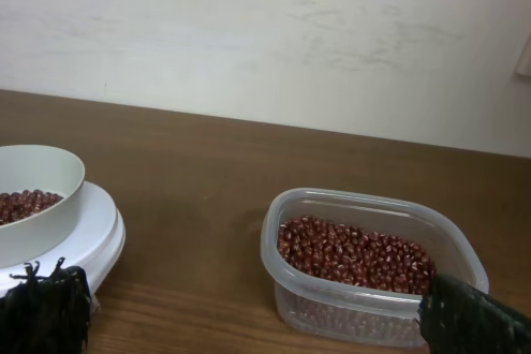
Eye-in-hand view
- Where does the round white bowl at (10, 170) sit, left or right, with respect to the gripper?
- left
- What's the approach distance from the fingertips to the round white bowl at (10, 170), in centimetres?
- ~20.5 centimetres
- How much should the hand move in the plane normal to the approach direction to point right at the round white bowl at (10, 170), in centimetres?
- left: 22.7 centimetres / down: 6.6 centimetres
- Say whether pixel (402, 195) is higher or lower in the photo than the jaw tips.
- higher
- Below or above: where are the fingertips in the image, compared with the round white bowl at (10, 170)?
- below
